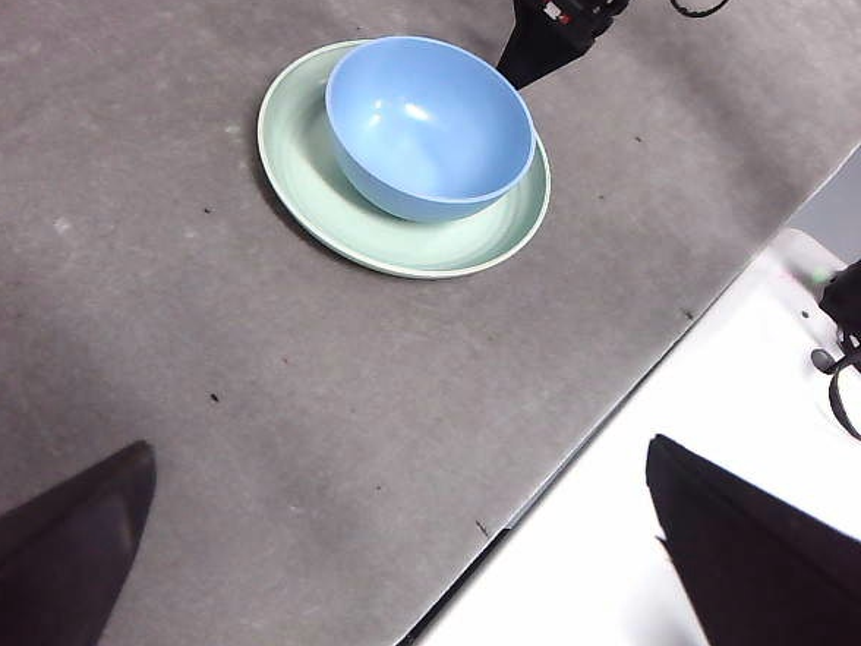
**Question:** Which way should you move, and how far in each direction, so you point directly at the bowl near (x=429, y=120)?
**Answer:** 1.8 cm to the right, then 2.2 cm up

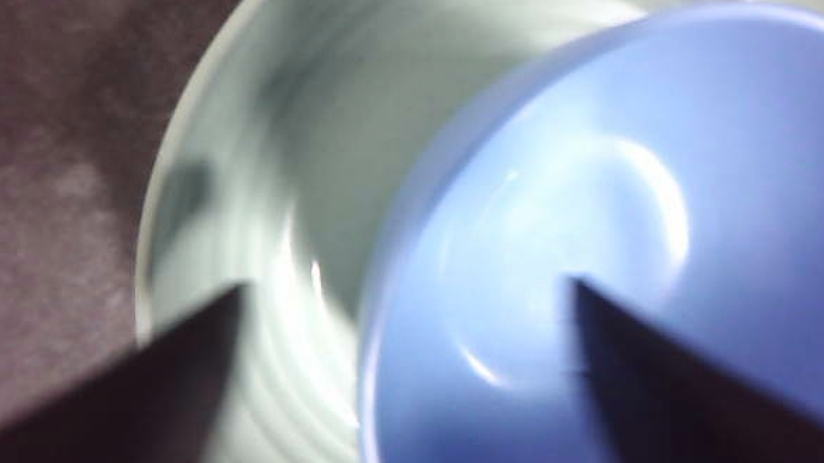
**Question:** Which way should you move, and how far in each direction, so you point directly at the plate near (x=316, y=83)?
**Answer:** 2.3 cm to the left, then 3.1 cm up

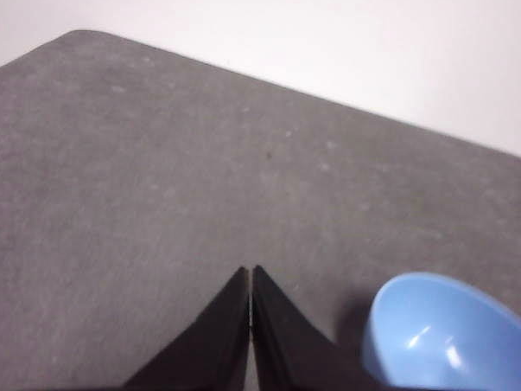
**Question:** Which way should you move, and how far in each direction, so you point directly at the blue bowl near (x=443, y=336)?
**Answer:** 14.2 cm to the right, then 13.8 cm down

